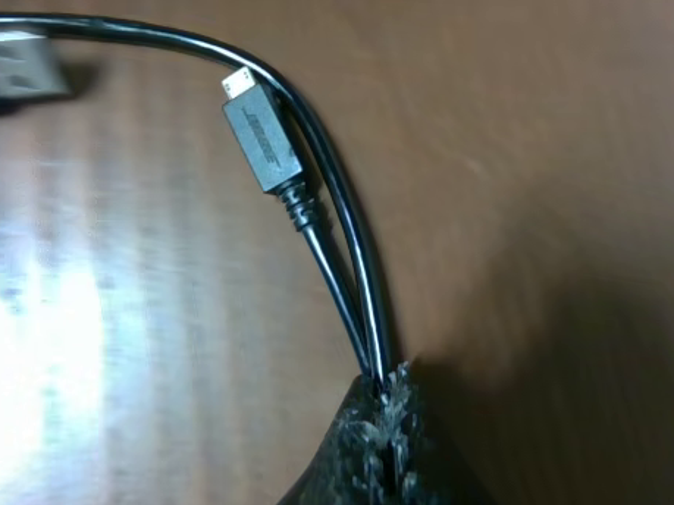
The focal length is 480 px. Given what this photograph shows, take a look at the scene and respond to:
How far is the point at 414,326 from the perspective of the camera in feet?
0.338

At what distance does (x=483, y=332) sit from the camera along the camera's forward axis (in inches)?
4.10

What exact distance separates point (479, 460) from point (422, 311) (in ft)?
0.110

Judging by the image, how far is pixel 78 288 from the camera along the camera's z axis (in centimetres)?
9.9

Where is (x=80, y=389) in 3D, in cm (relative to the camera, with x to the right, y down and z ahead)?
(-4.9, 2.6, 9.6)

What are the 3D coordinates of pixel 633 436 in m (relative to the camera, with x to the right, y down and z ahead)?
(0.068, 0.042, 0.103)

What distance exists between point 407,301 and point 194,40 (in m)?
0.074

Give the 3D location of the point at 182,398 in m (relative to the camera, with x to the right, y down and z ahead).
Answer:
(-0.030, 0.029, 0.097)

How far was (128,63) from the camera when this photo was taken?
0.355 feet

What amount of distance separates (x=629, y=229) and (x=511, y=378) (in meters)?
0.048

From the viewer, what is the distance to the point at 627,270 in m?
0.110

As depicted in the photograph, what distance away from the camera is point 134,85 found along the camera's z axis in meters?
0.107

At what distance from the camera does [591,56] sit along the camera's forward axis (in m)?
0.120

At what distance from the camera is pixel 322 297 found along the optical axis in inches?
4.04

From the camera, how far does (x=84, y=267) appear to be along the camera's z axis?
0.327ft

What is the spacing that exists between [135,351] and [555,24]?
0.420ft

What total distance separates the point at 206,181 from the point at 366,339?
4.8cm

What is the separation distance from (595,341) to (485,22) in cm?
8.4
